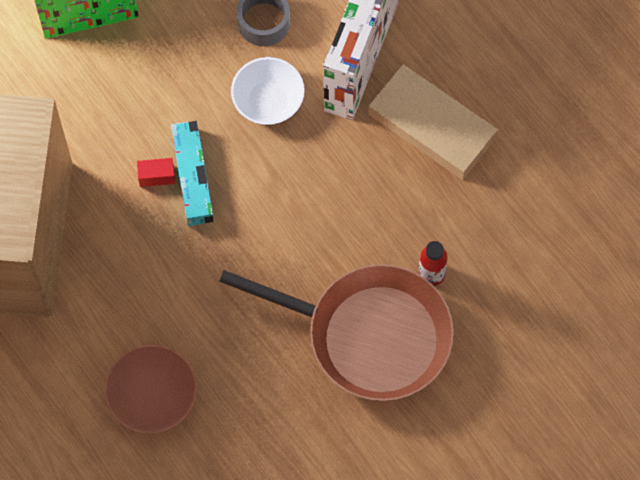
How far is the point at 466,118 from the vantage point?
4.072 meters

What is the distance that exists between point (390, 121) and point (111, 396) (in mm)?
681

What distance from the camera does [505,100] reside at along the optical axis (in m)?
4.125

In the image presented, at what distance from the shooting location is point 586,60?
4.151 m

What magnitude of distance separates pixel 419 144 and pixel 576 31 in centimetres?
36.4

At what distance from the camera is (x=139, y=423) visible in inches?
153.94

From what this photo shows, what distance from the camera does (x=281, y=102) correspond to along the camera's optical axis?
162.31 inches

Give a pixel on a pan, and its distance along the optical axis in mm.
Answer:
[373, 329], 3977 mm

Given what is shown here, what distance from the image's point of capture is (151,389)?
12.936ft

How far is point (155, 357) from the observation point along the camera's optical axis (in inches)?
155.24

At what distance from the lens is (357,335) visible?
156.43 inches

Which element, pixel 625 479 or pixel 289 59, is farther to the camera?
pixel 289 59

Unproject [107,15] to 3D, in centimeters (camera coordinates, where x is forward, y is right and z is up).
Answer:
(414.8, -37.6, 39.7)

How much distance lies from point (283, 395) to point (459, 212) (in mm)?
446

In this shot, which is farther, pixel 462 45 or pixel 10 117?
pixel 462 45

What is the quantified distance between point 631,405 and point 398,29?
2.603 ft

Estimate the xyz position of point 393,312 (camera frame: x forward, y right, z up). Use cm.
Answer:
(398.7, 12.5, -12.3)
